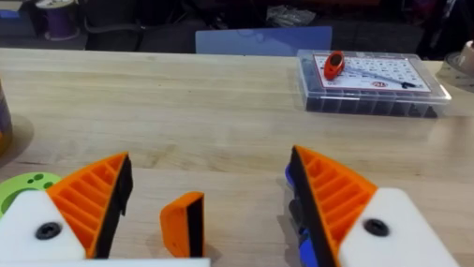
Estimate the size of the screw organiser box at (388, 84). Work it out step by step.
Actual span ≈ 20.3 cm
Opposite edges: (299, 80), (443, 87)
Span in the image = √((443 − 299)² + (87 − 80)²) = 144 px
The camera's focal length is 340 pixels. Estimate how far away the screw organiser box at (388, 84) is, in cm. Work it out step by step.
Depth = focal length × actual span ÷ span in the image = 340 × 20.3 ÷ 144 = 47.9 cm
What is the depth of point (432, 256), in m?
0.10
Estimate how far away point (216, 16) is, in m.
2.31
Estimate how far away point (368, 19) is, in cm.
317.8
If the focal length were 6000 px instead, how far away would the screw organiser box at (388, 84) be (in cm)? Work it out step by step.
Depth = focal length × actual span ÷ span in the image = 6000 × 20.3 ÷ 144 = 845.8 cm
